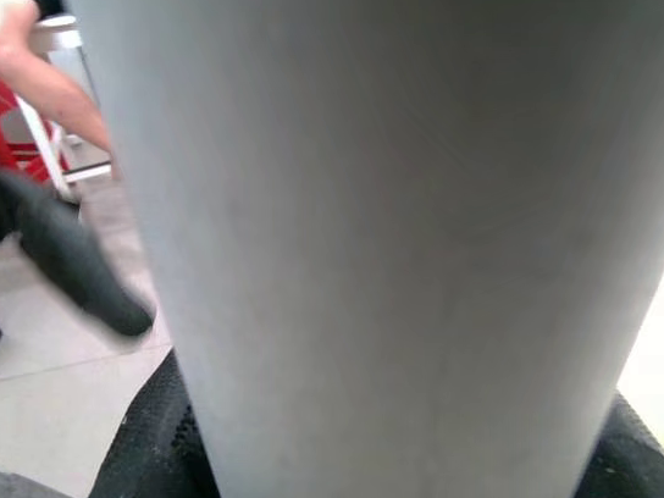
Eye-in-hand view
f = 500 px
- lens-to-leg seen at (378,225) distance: 4.3 centimetres
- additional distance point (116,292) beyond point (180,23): 11.6 centimetres
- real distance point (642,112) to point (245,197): 3.4 centimetres
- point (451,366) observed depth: 5.0 centimetres
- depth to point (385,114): 3.9 centimetres
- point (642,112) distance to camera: 4.1 centimetres
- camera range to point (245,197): 4.4 centimetres
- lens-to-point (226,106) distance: 4.1 centimetres
